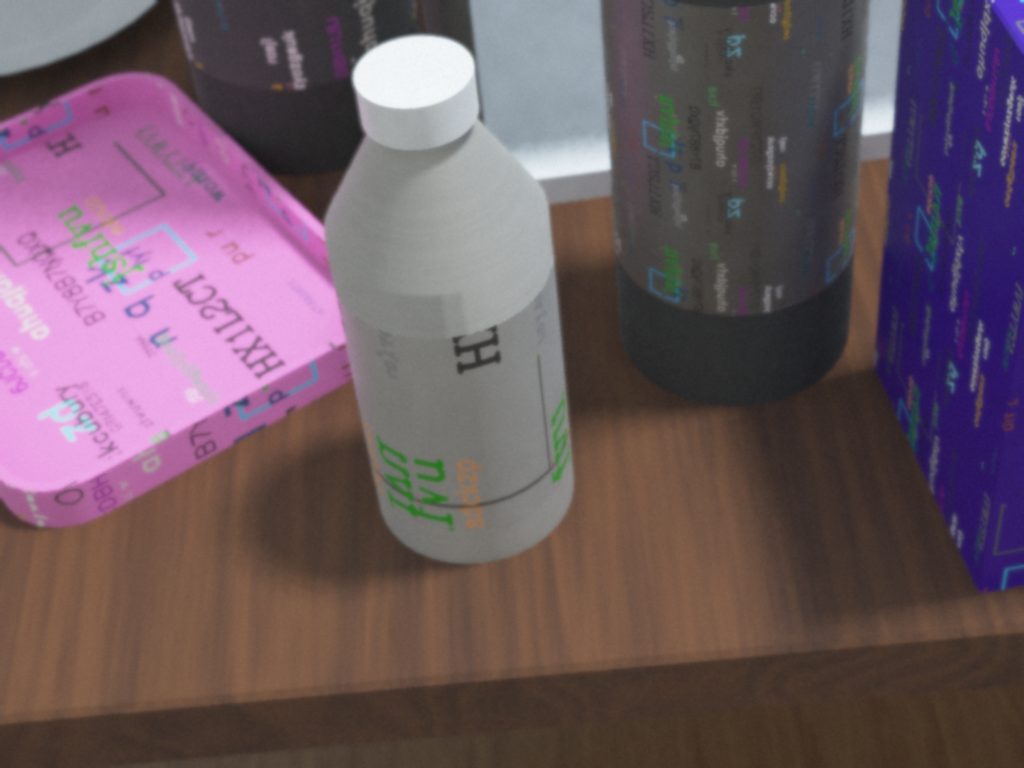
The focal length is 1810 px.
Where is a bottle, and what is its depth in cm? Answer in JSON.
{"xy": [450, 313], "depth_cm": 47.0}
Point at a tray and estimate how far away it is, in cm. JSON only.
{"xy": [146, 298], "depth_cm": 63.5}
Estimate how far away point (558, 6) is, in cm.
72.4
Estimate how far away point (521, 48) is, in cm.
70.6
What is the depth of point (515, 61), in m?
0.700
